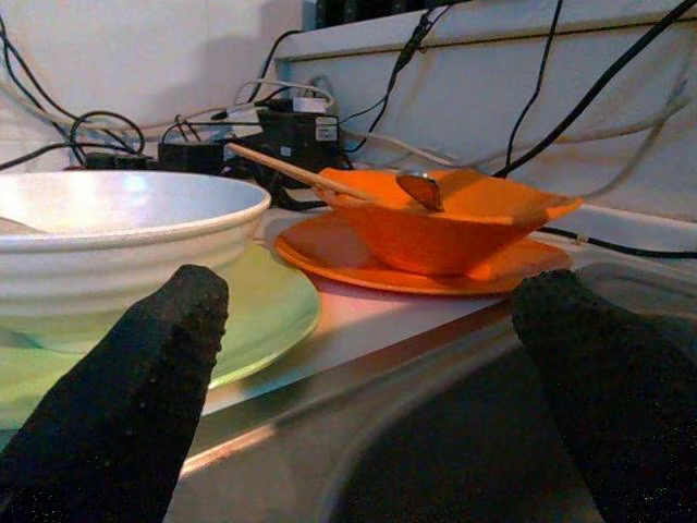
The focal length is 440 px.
Operator: Need to know how much deeper the spot at column 477, row 185 is than the spot at column 99, row 349.
Robot: 0.342 metres
Operator: How much distance lies between the spot at column 99, row 349 and the spot at column 456, row 71, point to point?
Robot: 0.543 metres
Operator: From where the camera stands, is the spot at column 113, row 351 or the spot at column 653, row 121 closer?
Robot: The spot at column 113, row 351
Operator: depth check: the spot at column 407, row 37 beyond the spot at column 648, row 489?
Robot: Yes
Operator: What distance is the spot at column 456, row 71 from the camera at?
Robot: 0.525 metres
Operator: Give me the direct distance from the spot at column 648, row 489 to the spot at column 113, row 351.
Robot: 0.080 metres
